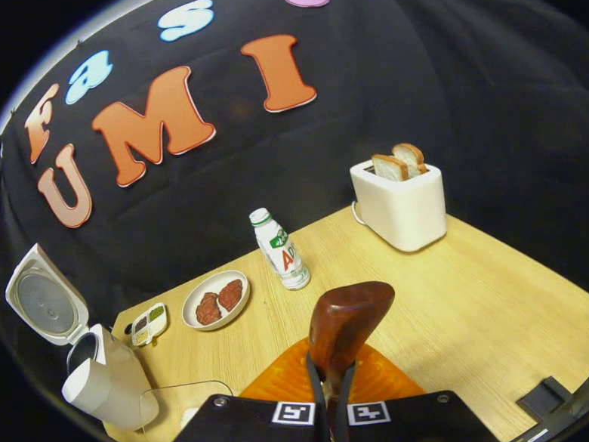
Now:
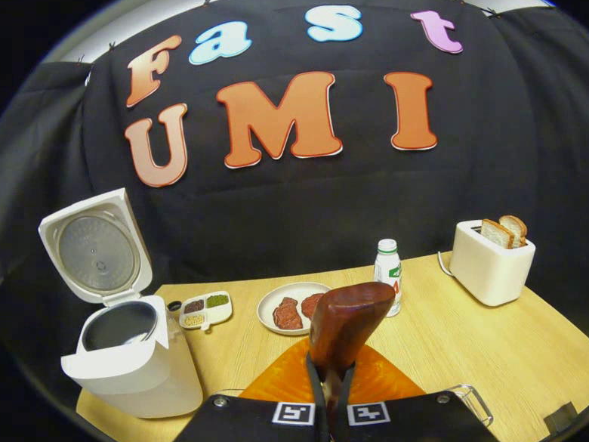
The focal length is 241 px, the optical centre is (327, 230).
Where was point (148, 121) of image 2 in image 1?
[50, 170]
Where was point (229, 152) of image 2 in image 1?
[118, 172]
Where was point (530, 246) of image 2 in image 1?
[433, 172]
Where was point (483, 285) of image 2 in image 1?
[393, 229]
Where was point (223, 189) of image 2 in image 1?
[128, 208]
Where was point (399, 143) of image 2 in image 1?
[274, 106]
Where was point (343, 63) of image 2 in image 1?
[198, 51]
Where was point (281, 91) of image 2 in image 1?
[144, 100]
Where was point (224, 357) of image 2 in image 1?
[169, 365]
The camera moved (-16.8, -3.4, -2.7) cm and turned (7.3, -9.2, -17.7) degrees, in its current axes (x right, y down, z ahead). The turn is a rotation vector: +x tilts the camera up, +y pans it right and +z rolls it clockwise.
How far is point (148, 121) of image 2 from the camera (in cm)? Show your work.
In image 1: (50, 170)
Lens distortion: too large to triangulate
Estimated depth ≈ 57.6 cm
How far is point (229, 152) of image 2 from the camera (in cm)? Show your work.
In image 1: (118, 172)
Lens distortion: too large to triangulate
Estimated depth ≈ 65.6 cm
